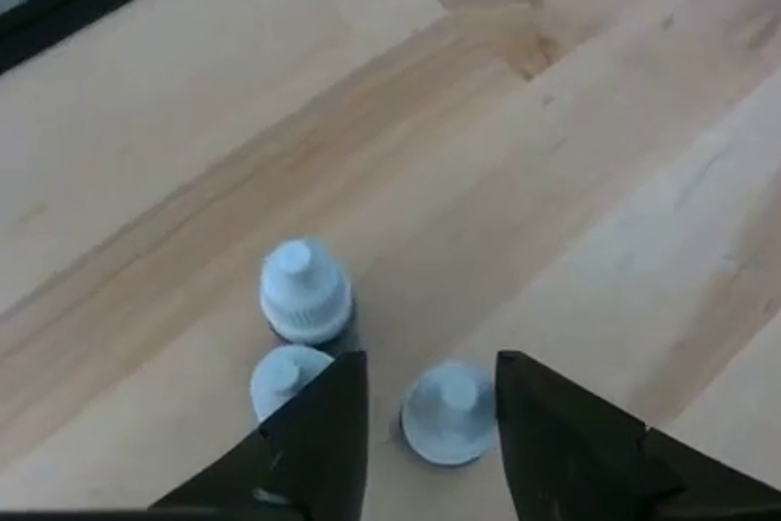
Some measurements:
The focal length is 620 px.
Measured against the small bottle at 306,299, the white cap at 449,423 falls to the right in the image.
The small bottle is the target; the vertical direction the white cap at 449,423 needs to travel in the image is up.
